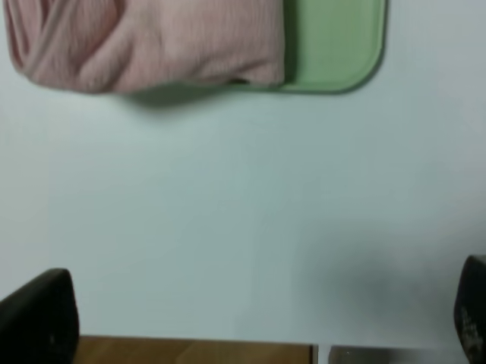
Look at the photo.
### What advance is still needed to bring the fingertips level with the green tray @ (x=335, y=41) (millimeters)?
254 mm

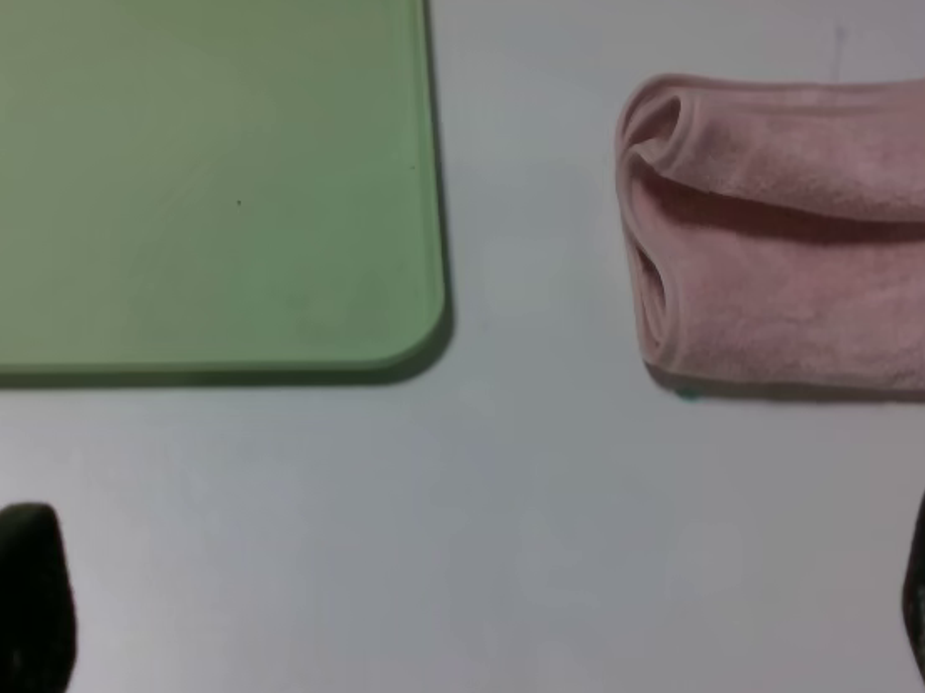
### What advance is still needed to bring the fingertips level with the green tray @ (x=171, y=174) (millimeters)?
343 mm

